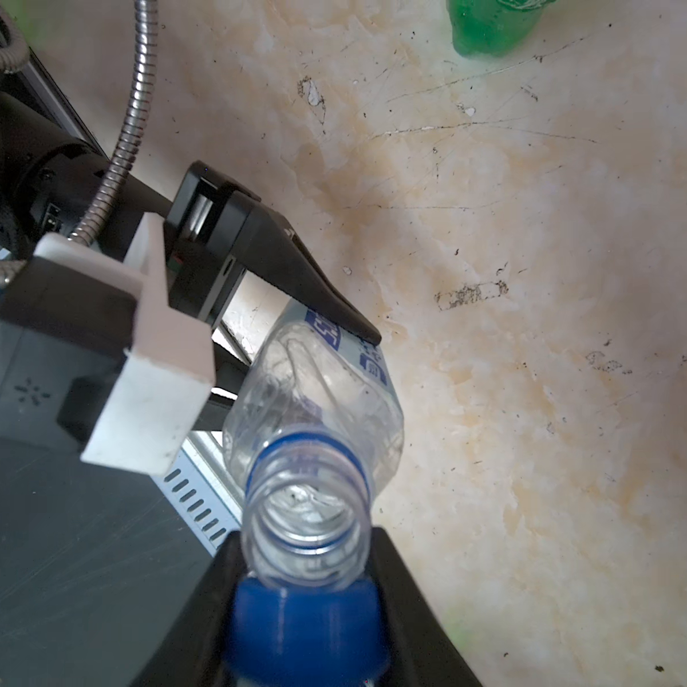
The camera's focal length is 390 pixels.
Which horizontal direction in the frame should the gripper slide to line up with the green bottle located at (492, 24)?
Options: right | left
right
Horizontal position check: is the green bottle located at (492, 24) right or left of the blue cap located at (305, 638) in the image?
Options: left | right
right
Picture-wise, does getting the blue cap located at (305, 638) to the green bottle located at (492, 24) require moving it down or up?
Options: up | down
up
